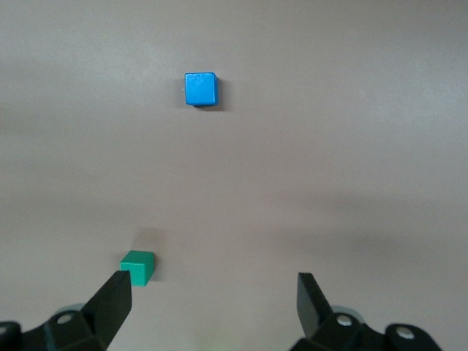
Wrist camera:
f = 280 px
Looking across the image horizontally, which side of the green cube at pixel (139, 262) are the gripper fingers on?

right

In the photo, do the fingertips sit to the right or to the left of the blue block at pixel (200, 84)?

right

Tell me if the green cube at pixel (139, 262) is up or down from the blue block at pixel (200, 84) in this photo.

down

